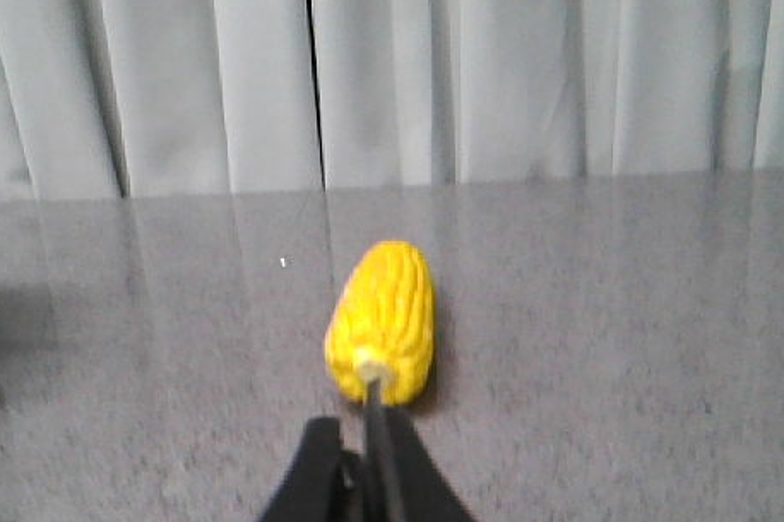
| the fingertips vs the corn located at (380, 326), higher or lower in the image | lower |
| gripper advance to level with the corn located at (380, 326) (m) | 0.255 |
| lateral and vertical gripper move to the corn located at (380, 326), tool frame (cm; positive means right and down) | 1.2, 10.0 |
